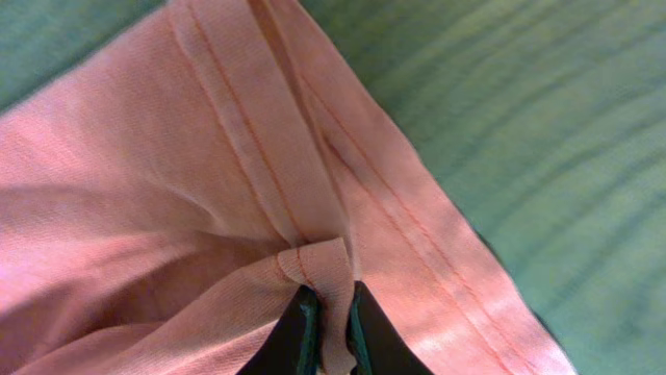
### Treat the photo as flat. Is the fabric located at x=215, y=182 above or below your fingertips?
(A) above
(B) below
(A)

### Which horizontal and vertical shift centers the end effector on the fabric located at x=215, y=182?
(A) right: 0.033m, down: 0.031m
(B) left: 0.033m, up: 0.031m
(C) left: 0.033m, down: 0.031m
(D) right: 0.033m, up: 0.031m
(B)

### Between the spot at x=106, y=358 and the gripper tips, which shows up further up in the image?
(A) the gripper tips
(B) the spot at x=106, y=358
(A)

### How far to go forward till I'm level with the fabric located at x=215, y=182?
0.018m

